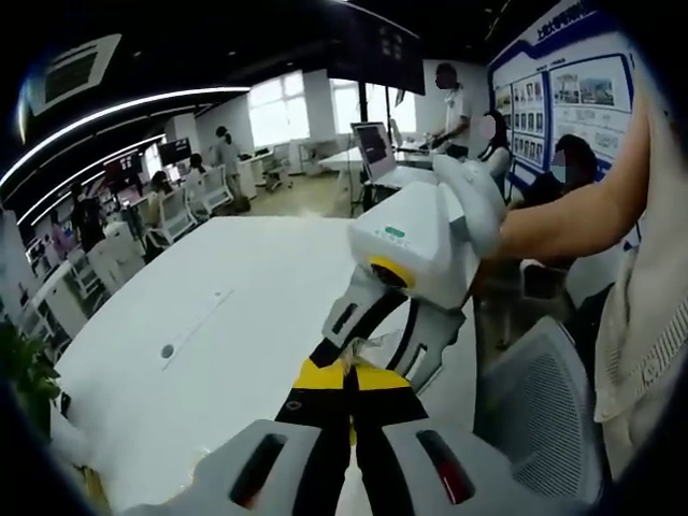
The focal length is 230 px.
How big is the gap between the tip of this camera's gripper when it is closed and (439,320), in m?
0.064

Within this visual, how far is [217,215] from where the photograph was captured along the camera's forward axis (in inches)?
115.05

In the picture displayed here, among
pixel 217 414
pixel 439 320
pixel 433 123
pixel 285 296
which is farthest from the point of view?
pixel 433 123

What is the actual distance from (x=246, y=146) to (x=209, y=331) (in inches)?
235.91

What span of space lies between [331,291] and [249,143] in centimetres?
592.3

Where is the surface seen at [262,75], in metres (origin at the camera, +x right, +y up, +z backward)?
(-1.961, 4.175, -3.702)

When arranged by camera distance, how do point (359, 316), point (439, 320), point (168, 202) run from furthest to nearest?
1. point (168, 202)
2. point (359, 316)
3. point (439, 320)

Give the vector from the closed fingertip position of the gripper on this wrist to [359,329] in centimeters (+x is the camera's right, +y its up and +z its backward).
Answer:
(1.1, -0.4, -4.4)

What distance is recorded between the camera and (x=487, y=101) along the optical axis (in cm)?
293.0

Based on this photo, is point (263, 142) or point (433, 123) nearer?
point (433, 123)

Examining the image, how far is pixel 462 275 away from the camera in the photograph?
0.358ft

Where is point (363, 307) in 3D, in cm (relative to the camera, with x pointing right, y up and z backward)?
(1.1, -3.7, -16.5)

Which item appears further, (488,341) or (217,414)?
(488,341)

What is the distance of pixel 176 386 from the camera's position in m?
0.294

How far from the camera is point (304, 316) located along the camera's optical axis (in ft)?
1.485

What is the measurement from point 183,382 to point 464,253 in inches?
19.42

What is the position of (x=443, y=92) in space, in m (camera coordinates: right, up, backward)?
(1.850, 3.207, -3.287)

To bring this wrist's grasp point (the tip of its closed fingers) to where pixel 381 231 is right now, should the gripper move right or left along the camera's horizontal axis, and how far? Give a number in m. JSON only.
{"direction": "right", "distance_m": 0.018}

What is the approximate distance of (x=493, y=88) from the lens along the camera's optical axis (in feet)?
8.392

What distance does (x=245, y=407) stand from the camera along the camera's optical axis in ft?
0.920

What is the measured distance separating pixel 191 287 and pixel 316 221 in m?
0.503

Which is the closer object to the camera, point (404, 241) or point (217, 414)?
point (404, 241)

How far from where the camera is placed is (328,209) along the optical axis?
10.255ft

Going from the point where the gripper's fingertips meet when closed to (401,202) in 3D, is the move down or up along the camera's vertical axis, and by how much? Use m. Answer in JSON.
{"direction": "up", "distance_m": 0.078}

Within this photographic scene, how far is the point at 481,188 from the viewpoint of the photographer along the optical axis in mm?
94

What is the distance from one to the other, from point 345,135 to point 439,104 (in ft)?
6.818

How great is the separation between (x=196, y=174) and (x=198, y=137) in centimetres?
449.5
